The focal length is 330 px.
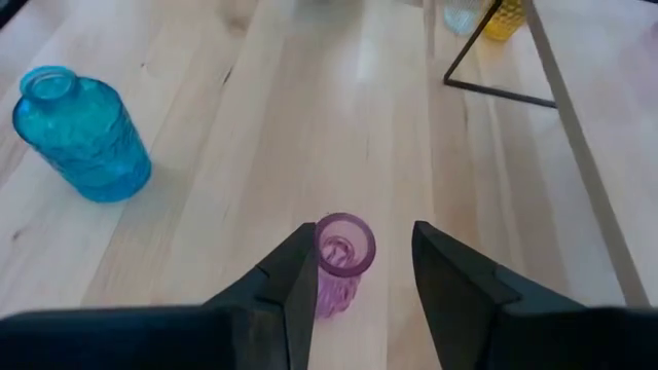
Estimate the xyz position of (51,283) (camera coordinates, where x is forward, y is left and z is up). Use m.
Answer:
(0.245, 0.204, -0.074)

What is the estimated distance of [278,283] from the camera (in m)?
0.067

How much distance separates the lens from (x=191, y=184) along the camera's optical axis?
0.303 metres

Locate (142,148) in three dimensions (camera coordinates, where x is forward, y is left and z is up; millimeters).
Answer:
(278, 155, 29)

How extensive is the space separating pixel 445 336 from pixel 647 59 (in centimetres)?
35.2

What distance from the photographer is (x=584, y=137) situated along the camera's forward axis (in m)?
0.223

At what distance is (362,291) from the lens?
28.7 cm

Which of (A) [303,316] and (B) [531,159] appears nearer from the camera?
(A) [303,316]

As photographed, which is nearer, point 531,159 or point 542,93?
point 531,159

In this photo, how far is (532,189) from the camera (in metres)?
0.380

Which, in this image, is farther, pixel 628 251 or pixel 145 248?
pixel 145 248

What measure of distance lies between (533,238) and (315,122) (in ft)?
0.858

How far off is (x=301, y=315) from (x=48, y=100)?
22.1 centimetres

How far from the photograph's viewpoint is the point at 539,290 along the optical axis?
6.3 cm

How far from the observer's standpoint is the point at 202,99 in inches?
13.75

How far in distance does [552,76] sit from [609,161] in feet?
0.266

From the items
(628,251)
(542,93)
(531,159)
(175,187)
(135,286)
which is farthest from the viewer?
(542,93)

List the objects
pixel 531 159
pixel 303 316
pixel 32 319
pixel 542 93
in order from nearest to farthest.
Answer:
1. pixel 32 319
2. pixel 303 316
3. pixel 531 159
4. pixel 542 93

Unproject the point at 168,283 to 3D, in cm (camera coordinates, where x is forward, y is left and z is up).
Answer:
(26.1, 12.5, -7.9)

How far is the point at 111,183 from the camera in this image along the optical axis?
0.855ft

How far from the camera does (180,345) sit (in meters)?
0.035

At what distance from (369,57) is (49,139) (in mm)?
349

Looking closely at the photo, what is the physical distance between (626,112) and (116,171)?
38.7 cm
